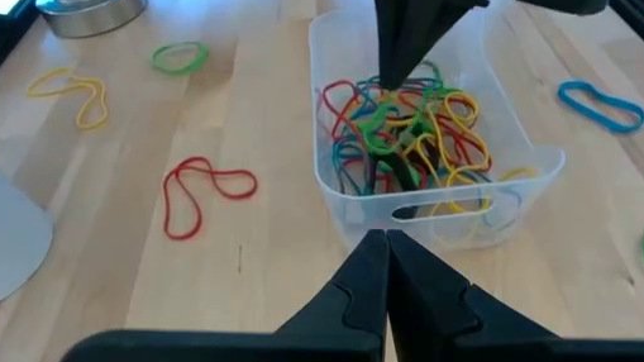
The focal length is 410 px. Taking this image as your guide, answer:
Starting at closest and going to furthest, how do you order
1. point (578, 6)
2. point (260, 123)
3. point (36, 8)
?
1. point (578, 6)
2. point (260, 123)
3. point (36, 8)

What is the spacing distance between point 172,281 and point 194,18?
1.192ft

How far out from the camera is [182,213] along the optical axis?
32.3cm

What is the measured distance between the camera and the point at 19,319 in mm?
281

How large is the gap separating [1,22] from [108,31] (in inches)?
5.18

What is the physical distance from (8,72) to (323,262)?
457 millimetres

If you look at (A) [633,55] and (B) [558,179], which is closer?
(B) [558,179]

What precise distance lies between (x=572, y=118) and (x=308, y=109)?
23.1 centimetres

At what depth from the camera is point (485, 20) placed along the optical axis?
44.9cm

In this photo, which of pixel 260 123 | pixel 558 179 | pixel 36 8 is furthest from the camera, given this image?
pixel 36 8

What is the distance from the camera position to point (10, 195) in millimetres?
289

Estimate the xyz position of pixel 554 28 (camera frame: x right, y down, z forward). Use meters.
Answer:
(0.249, -0.163, 0.426)

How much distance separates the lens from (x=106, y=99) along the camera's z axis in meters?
0.429

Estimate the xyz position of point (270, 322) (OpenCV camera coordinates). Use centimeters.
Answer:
(-3.3, 8.9, 26.0)

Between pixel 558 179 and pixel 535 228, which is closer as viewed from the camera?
pixel 535 228

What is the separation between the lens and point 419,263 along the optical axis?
0.272 ft

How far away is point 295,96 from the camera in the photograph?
39.7 cm

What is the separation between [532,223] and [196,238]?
0.242m

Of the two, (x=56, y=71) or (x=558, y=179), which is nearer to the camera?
(x=558, y=179)

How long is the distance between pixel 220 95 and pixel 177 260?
0.600ft

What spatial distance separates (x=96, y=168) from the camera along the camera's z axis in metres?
0.365

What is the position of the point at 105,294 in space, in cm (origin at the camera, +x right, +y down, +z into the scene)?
(-14.9, 7.8, 28.6)

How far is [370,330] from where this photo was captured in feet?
0.190
